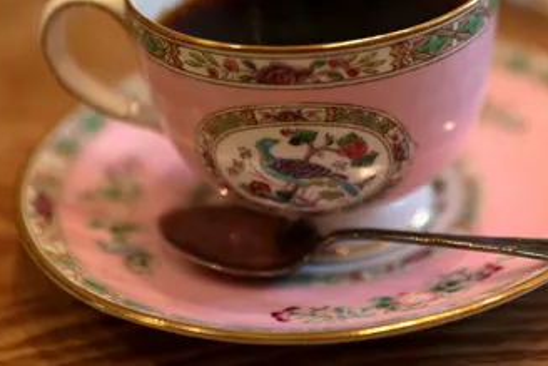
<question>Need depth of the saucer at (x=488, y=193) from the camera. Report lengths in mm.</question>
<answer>Maybe 397 mm.</answer>
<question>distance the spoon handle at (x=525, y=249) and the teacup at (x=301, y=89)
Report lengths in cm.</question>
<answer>Looks like 6.3 cm.</answer>
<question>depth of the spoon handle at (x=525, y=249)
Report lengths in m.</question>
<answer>I'd say 0.350 m.</answer>
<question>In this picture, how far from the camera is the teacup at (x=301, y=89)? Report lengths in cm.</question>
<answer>The camera is 34.0 cm from the teacup at (x=301, y=89).</answer>
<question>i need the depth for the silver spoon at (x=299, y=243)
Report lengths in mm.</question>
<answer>About 365 mm from the camera.</answer>
